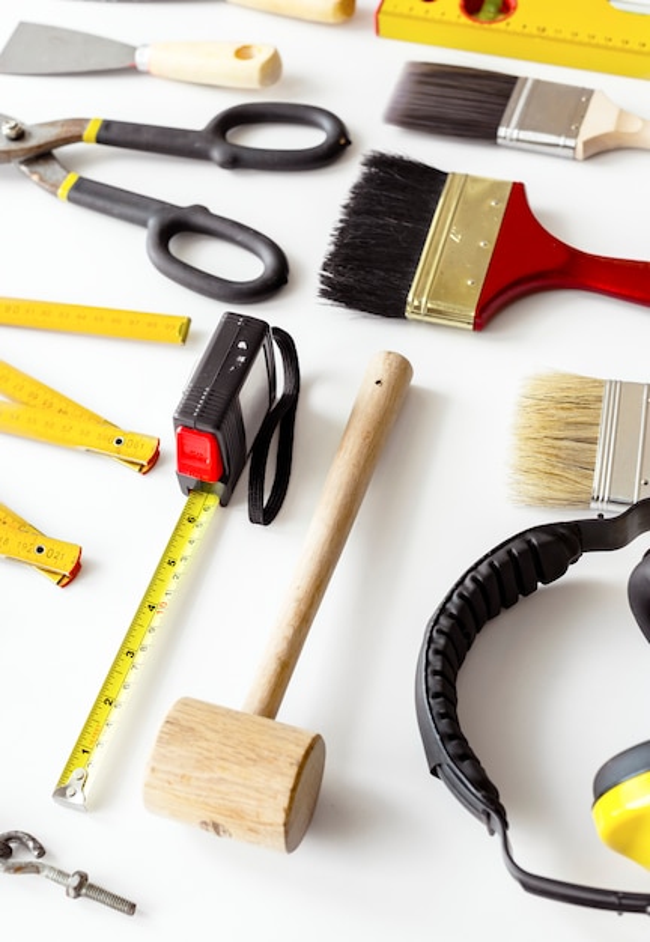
[request] The black plastic grip at 230,149: how long?
[reply] I make the black plastic grip at 230,149 about 0.125m.
[request] Seen from the camera, which is farther off, the tape measure at 208,485 or the wooden mallet?
[reply] The tape measure, by depth.
[request] Report the depth value at the bolt.
[reply] The depth is 0.736m.
[request] What is the distance between the camera and the black plastic grip at 230,149?
[reply] Roughly 0.973m.
